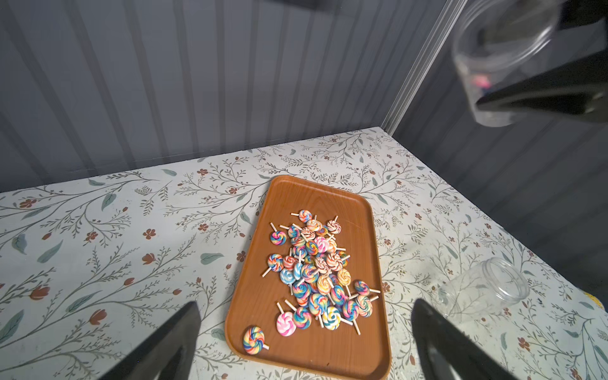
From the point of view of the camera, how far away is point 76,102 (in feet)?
0.98

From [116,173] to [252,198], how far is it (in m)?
0.24

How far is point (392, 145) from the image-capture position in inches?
27.07

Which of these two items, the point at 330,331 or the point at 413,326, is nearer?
the point at 413,326

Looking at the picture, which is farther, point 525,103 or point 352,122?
point 352,122

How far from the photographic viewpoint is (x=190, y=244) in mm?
328

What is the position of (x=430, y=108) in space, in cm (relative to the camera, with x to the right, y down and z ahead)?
(39.9, -23.9, 67.3)

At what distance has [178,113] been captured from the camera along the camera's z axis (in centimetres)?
38.1

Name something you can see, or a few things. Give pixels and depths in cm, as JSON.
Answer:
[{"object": "tray", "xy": [315, 194], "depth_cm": 45.8}]

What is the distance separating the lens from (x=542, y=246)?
526 millimetres

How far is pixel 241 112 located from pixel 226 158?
3.88 inches

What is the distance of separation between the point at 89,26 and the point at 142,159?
0.20m

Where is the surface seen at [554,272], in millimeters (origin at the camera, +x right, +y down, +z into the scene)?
(565, 176, 480)

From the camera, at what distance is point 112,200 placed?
343 millimetres

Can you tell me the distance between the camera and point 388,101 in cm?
71.0

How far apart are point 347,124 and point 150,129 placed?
0.51 meters

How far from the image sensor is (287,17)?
37.5 cm

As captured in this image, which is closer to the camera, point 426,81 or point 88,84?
point 88,84
